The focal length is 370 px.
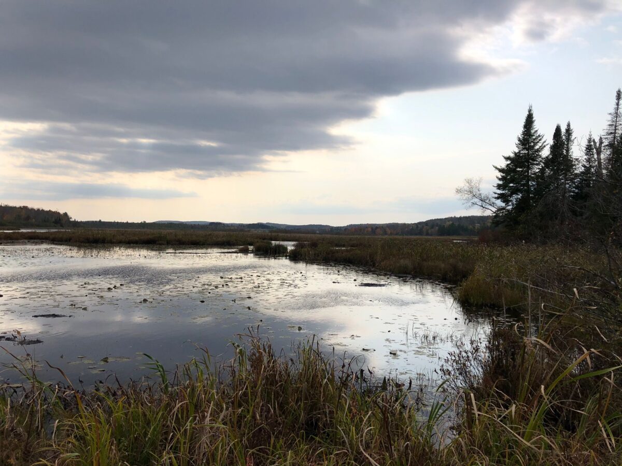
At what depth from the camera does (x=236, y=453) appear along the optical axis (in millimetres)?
3061

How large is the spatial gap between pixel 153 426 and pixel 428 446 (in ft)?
8.22

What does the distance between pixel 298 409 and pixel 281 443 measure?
0.82m

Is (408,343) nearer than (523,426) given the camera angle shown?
No

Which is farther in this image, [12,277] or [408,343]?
[12,277]

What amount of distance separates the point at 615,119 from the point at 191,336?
49.4 m

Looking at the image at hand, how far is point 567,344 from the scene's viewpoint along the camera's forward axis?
5.24 meters

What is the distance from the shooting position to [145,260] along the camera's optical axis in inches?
973

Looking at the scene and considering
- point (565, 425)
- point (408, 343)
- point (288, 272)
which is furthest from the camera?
point (288, 272)

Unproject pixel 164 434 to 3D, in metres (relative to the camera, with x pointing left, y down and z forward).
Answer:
(1.44, 1.98, 3.60)

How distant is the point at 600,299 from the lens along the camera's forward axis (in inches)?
192

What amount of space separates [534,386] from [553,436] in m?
0.82

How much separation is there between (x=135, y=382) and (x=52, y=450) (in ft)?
5.55

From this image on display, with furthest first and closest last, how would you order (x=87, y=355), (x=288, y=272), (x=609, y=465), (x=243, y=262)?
1. (x=243, y=262)
2. (x=288, y=272)
3. (x=87, y=355)
4. (x=609, y=465)

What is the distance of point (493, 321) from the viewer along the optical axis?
18.5ft

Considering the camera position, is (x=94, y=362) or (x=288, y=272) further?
(x=288, y=272)

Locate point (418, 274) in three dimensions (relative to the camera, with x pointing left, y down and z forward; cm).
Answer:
(-612, 238, 2098)

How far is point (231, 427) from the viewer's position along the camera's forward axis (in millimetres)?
3318

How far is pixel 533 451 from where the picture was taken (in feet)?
9.59

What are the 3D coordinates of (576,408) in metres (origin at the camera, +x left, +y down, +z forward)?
(-3.09, 2.05, 4.28)

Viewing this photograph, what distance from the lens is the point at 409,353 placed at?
24.6 feet

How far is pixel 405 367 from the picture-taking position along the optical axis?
6.64m

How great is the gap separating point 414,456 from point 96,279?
16462 millimetres
